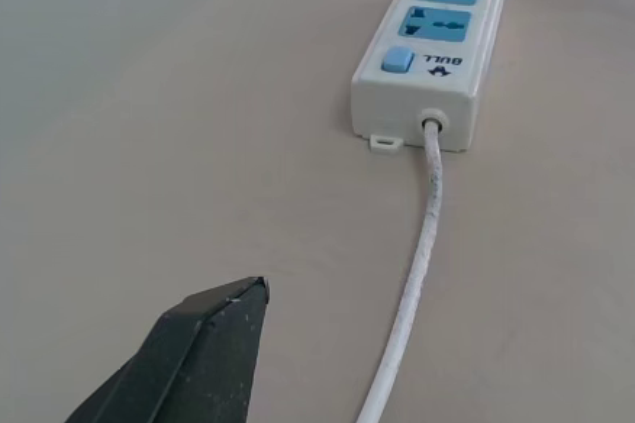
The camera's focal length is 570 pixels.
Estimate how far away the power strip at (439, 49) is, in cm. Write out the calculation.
Real span ≈ 5.5 cm
Edge pixels: (375, 34), (489, 61)
Span in the image = √((489 - 375)² + (61 - 34)²) = 117 px
Distance from the camera = focal length · real span / span in the image = 570 · 5.5 / 117 = 26.8 cm
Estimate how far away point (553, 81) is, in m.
0.310
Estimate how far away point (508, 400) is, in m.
0.179
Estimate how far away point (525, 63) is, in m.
0.321
